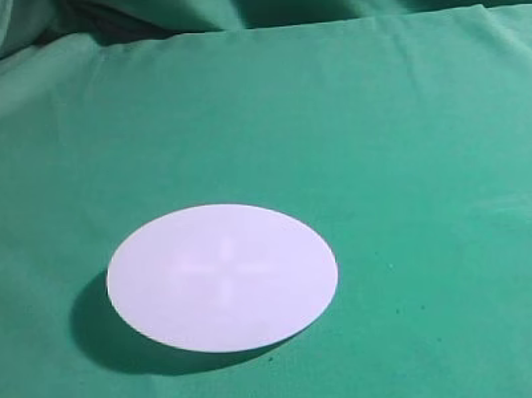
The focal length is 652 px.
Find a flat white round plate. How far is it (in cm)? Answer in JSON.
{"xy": [221, 276], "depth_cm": 34.5}
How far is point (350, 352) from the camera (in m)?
0.310
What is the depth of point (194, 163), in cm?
45.6
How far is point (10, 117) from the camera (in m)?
0.522
